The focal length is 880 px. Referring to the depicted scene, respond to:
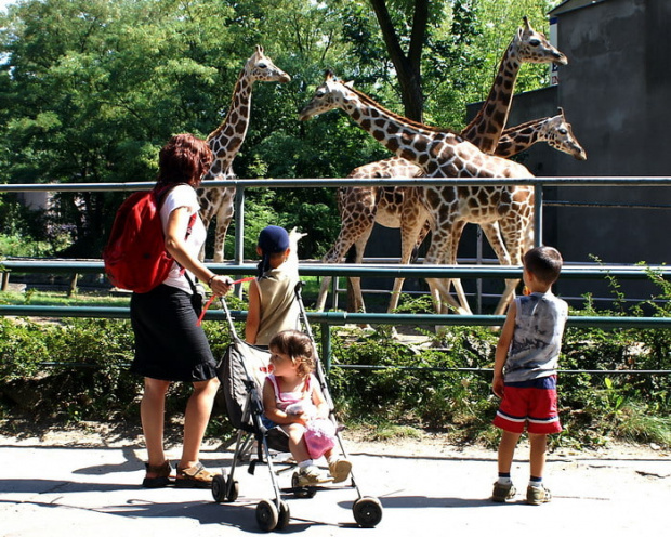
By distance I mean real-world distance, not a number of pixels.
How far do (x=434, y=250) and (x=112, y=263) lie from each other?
4262 millimetres

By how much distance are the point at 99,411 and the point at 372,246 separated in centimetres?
1573

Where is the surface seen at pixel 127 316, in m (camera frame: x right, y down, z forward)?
(-1.42, 0.33, 6.03)

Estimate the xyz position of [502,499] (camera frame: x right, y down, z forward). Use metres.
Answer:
(0.88, 1.21, 4.62)

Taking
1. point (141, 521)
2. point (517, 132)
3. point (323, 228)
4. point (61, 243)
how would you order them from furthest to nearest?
point (61, 243) → point (323, 228) → point (517, 132) → point (141, 521)

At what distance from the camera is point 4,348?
6371 mm

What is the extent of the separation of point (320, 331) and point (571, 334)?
1.79 metres

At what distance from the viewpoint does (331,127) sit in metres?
26.9

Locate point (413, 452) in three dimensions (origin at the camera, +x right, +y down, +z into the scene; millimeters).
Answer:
(505, 1180, 5684)

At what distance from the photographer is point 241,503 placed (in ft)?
15.0

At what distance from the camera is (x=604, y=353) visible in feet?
20.7

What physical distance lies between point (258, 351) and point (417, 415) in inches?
72.7

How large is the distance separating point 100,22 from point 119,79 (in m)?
10.1

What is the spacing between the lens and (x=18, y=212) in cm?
3375

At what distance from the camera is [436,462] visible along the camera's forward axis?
5.45 m

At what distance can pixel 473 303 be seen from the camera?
18.4 meters

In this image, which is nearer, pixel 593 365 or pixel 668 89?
pixel 593 365

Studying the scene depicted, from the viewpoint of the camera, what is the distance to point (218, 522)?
4.27 m

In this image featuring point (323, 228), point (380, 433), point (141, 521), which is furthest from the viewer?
point (323, 228)

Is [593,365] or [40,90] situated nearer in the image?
[593,365]

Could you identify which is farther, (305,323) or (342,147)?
(342,147)

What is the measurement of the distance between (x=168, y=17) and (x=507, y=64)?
91.1 feet

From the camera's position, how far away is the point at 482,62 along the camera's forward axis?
25.5 meters
